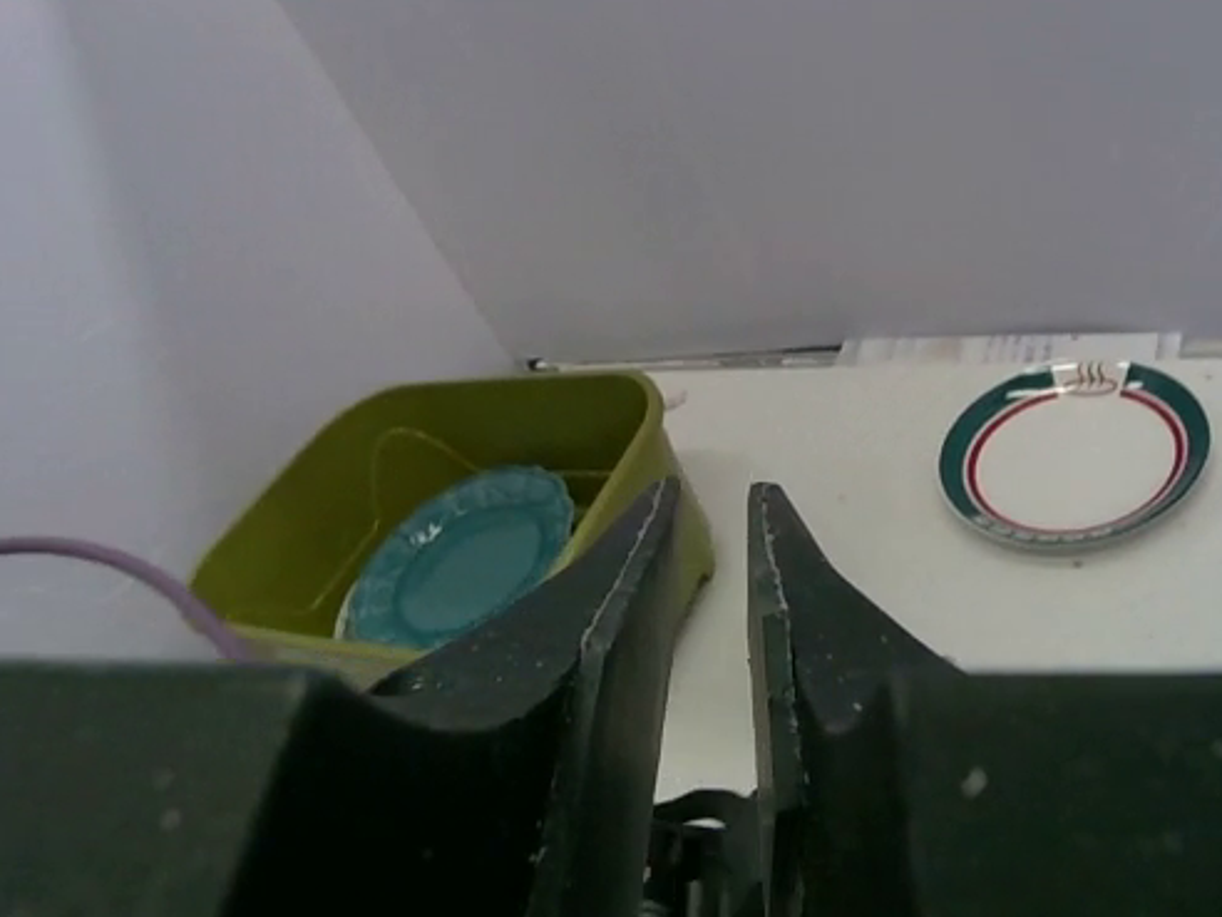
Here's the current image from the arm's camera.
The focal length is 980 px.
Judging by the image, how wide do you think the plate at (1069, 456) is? Around 195 millimetres.
